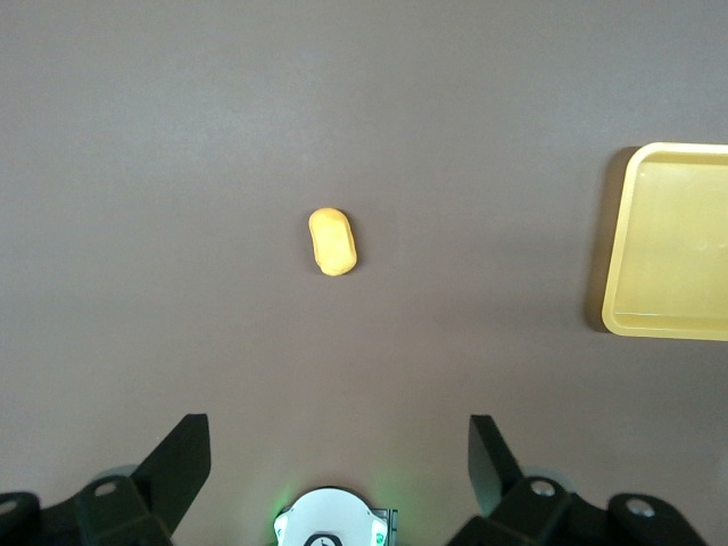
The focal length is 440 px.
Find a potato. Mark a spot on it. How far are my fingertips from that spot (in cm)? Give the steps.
Where the fingertips would meet: pixel (339, 444), depth ≈ 16.4 cm
Potato: pixel (332, 241), depth ≈ 57.3 cm
Forward = object depth - fingertip depth = 57.3 - 16.4 = 40.9 cm
Right of the fingertips ≈ -3.5 cm
Down from the fingertips ≈ -10.9 cm
Distance = sqrt(forward^2 + right^2 + down^2) = sqrt(40.9^2 + (-3.5)^2 + (-10.9)^2) = 42.5 cm
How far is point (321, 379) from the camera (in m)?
0.665
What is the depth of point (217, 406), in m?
0.682
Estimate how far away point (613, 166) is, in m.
0.587
